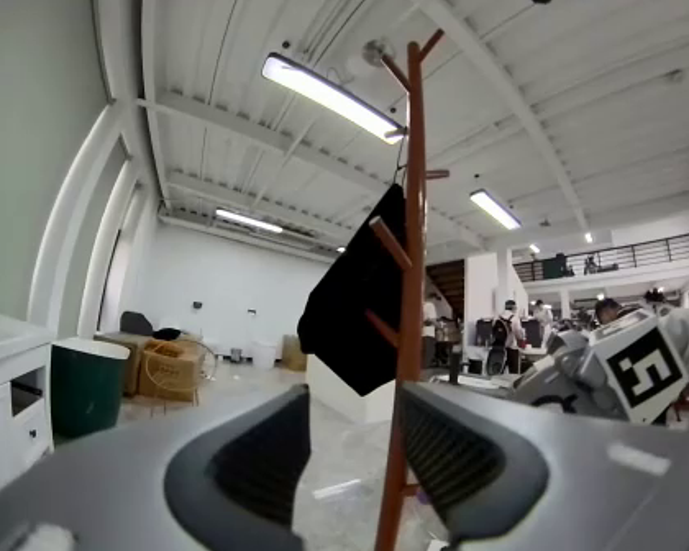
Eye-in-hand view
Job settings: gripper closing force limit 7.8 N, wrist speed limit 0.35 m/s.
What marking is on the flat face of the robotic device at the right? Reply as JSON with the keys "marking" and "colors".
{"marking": "square block-pattern marker", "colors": ["black", "white"]}
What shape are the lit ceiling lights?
Long, narrow rectangles
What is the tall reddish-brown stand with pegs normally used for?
Hanging coats, bags or hats
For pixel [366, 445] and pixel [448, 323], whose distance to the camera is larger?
pixel [448, 323]
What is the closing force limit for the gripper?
7.8 N
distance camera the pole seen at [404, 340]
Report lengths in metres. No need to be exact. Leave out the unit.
0.3
